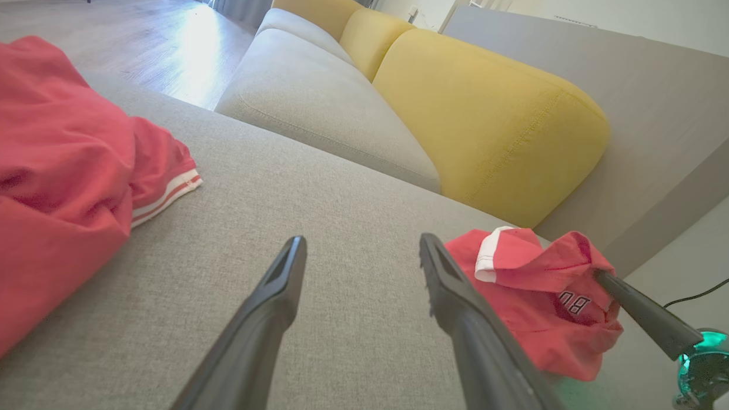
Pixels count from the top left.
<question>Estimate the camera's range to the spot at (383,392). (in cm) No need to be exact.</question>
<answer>18</answer>
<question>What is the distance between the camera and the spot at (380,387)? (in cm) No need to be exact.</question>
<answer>18</answer>
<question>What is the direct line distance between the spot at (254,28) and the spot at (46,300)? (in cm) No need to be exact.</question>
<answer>367</answer>
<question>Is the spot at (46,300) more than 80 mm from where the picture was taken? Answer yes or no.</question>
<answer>Yes</answer>
